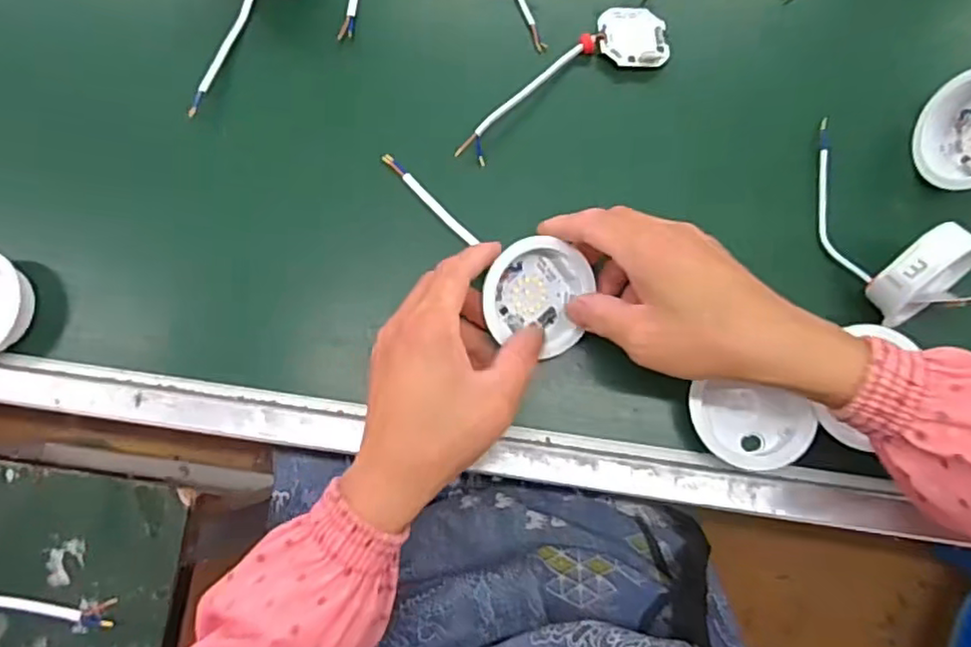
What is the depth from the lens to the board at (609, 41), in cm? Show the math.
Opposite edges: (456, 150), (666, 36)
Real size across the view ≈ 16.3 cm
Apparent size = √((666 − 456)² + (150 − 36)²) = 239 px
Focal length ≈ 650 px
Depth = focal length × real size ÷ apparent size = 650 × 16.3 ÷ 239 = 44.3 cm
